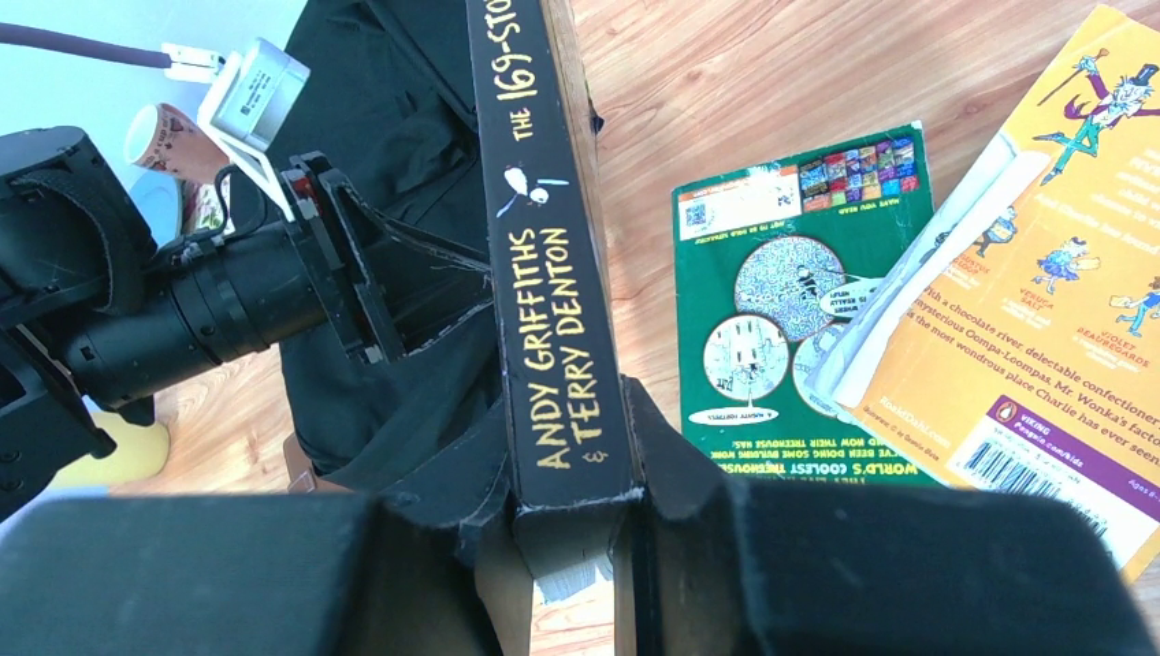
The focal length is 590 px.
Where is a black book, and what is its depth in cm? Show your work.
Pixel: (527, 205)
Opposite edges: (495, 288), (604, 278)
Apparent size = sqrt((604 - 495)**2 + (288 - 278)**2) = 109 px
True size ~ 1.8 cm
Depth = focal length * true size / apparent size = 590 * 1.8 / 109 = 9.7 cm
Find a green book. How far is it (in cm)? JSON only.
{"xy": [788, 286], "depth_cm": 29.6}
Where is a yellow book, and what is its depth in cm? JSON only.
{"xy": [1052, 272], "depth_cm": 23.0}
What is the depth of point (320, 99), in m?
0.51
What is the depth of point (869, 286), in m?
0.28
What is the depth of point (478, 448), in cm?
9.8
